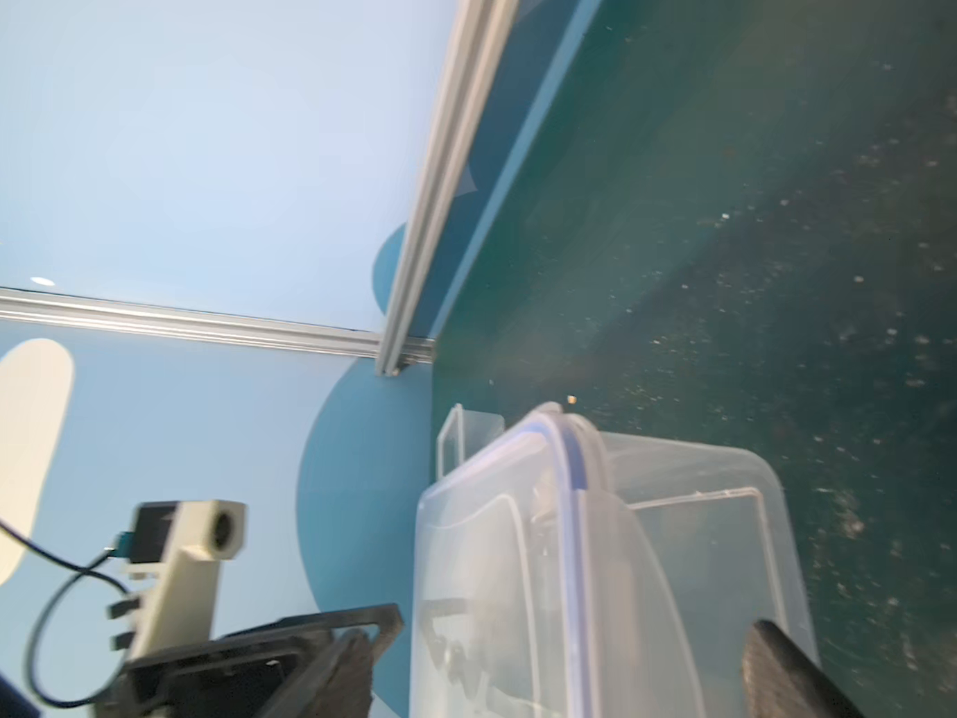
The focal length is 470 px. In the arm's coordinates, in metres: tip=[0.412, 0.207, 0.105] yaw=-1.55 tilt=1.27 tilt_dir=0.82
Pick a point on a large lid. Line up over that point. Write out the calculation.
Large lid: pixel (571, 701)
Spot straight below the gripper: (601, 652)
Gap right in the picture ~ -0.005 m
Gap up in the picture ~ -0.010 m
Picture right, in the arm's axes = (cos(yaw), sin(yaw)) = (cos(-1.55), sin(-1.55)) = (0.021, -1.000)
Picture up, in the arm's axes = (-sin(yaw), cos(yaw)) = (1.000, 0.021)
Move = gap right * picture right + gap up * picture up = -0.005 * (0.021, -1.000) + (-0.010) * (1.000, 0.021) = (-0.010, 0.005) m
New position = tip + move = (0.412, 0.207) + (-0.010, 0.005) = (0.402, 0.212) m
Distance to move = sqrt((-0.010)**2 + 0.005**2) = 0.011 m
Lined up before the move (within 0.02 m)? 0.011 < 0.02, so yes
